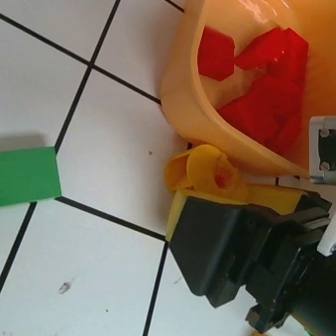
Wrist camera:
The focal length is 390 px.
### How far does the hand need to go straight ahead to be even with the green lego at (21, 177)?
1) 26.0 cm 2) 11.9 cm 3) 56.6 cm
2) 11.9 cm

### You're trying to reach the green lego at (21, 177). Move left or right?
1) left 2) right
1) left

